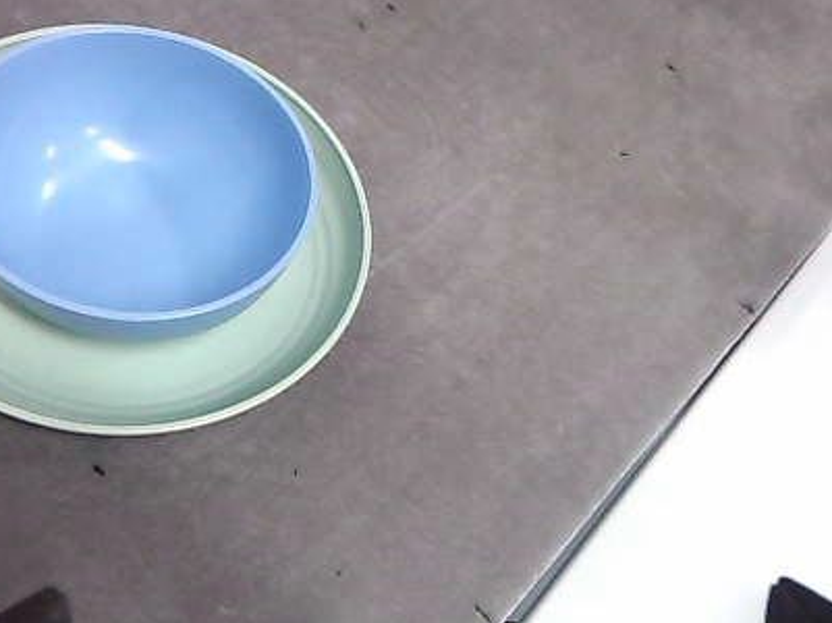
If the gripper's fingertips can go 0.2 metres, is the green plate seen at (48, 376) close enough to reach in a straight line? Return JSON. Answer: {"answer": false}
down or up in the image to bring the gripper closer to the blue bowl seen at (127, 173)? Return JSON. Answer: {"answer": "up"}
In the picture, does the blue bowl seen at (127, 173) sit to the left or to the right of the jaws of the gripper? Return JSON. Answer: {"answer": "left"}
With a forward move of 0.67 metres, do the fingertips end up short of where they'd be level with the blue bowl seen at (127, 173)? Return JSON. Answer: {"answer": false}
